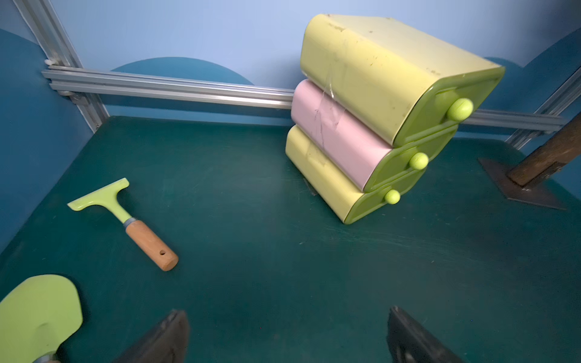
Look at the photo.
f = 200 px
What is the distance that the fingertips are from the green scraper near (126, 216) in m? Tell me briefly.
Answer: Around 0.279 m, I'd say.
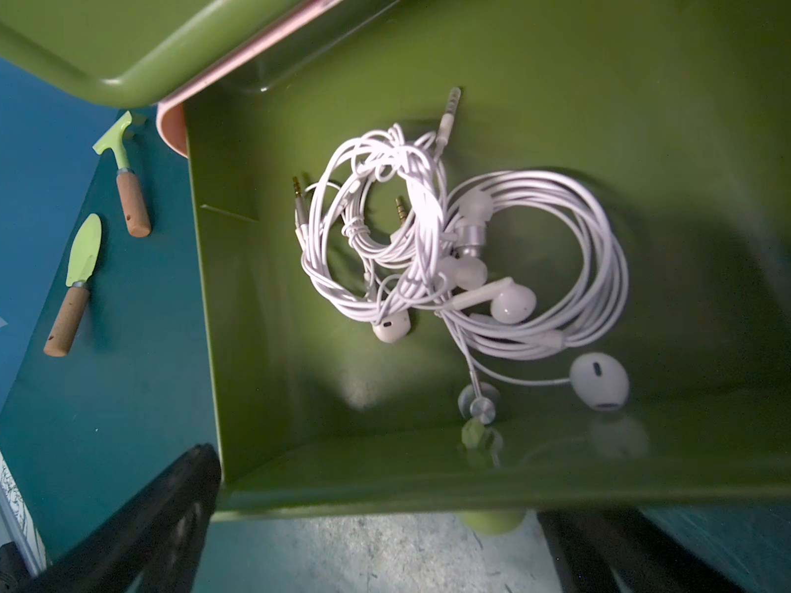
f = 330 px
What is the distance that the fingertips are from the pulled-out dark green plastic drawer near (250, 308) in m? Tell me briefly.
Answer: Around 0.093 m, I'd say.
